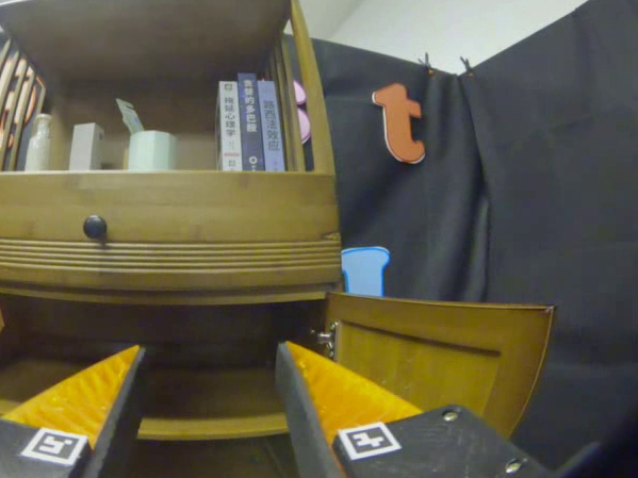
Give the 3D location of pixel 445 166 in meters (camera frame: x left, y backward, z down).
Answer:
(-0.346, -0.848, -0.199)

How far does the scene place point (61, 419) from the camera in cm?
6.9

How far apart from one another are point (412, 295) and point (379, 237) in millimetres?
170

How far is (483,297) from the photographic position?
2.238ft

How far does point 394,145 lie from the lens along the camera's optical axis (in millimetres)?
843

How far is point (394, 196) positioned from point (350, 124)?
23.0cm

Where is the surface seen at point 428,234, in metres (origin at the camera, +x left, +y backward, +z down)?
(-0.272, -0.813, -0.006)

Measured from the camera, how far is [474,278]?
28.34 inches

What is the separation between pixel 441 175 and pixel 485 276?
1.030 feet

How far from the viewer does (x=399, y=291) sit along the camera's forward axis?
76.3cm

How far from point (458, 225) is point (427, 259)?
119mm

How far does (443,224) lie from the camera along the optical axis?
0.812 m

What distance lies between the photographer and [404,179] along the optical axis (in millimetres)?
831

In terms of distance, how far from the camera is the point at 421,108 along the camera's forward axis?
0.905m

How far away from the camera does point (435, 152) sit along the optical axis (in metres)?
0.860

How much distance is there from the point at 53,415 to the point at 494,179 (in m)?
0.830

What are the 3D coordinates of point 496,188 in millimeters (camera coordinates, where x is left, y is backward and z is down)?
(-416, -701, -110)
